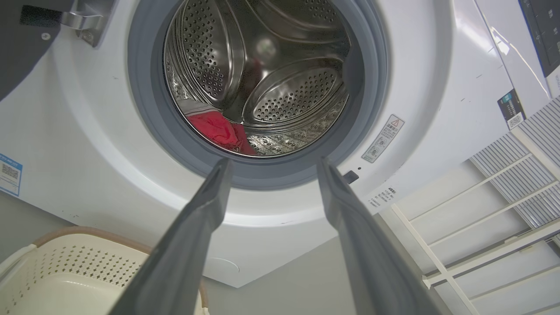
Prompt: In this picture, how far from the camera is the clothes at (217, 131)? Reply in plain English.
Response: Roughly 46.1 cm from the viewpoint.

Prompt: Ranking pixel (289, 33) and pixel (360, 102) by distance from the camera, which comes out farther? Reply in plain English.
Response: Looks like pixel (289, 33).

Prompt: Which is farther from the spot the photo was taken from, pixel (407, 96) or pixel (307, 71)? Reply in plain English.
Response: Pixel (307, 71) is deeper.

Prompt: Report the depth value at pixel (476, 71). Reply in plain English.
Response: I'd estimate 25.6 cm.

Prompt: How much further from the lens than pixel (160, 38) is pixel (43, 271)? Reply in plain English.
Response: About 7.0 cm.

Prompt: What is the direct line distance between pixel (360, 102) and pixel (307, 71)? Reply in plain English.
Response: Roughly 39.8 cm in a straight line.

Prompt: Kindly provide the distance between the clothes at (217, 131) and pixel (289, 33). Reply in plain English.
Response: About 34.9 cm apart.

